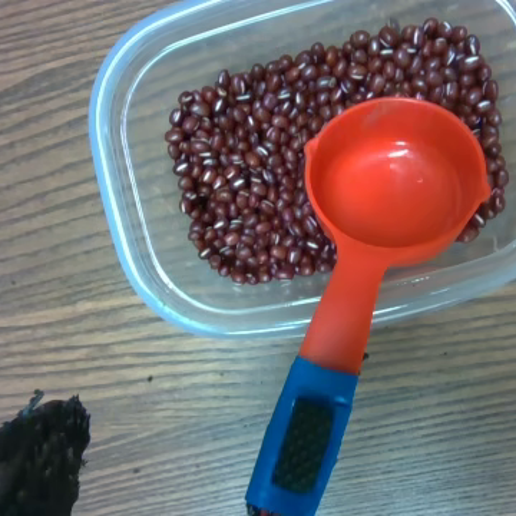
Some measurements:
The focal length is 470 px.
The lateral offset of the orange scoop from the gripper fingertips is 3.1 cm to the right.
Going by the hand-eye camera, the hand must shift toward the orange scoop up.
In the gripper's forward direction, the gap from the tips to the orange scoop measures 11.3 cm.
